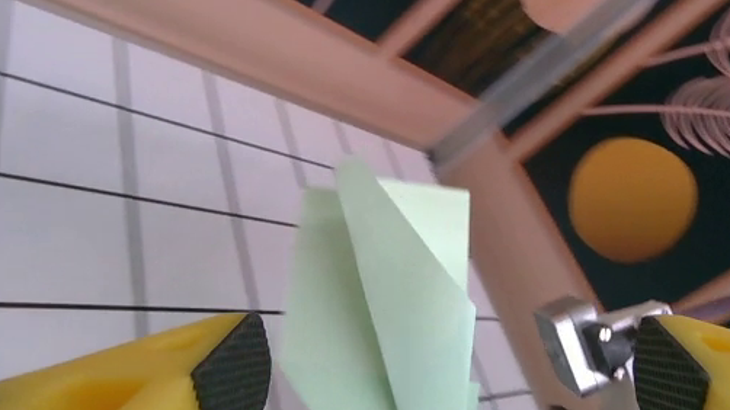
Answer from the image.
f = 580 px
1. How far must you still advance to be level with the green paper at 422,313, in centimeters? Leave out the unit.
13
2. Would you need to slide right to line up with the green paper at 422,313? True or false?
False
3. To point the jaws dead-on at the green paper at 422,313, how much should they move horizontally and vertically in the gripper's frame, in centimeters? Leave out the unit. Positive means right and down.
[-1, 12]
